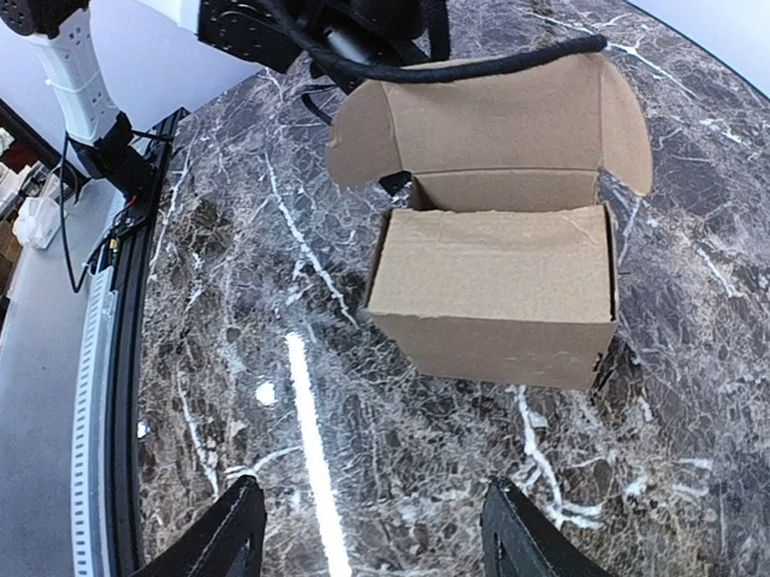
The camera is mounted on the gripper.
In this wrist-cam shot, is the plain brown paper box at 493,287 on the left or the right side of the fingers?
Pretty sure it's right.
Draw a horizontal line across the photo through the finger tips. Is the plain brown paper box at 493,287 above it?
Yes.
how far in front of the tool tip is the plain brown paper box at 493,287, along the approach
The plain brown paper box at 493,287 is 88 mm ahead.
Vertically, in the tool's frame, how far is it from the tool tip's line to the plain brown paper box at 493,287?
Offset is 16 mm up.
